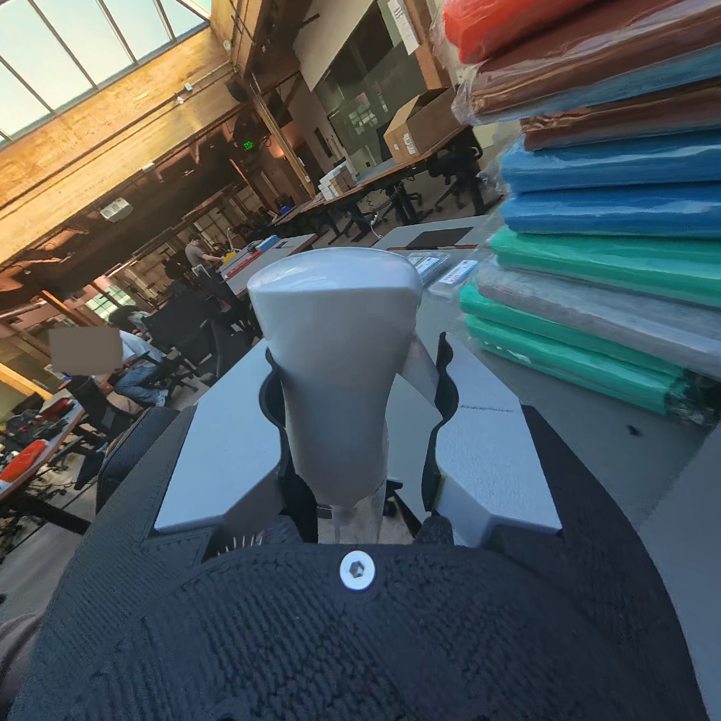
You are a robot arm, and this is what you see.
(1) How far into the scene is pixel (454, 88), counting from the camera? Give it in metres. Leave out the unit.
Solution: 2.388
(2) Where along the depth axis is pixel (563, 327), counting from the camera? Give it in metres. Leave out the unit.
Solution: 0.331
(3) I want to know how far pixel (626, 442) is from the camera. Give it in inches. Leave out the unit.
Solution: 12.6
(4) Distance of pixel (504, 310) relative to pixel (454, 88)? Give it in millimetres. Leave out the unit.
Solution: 2937
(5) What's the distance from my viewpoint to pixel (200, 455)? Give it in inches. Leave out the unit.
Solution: 3.0
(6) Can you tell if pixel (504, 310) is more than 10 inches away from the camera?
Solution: Yes.
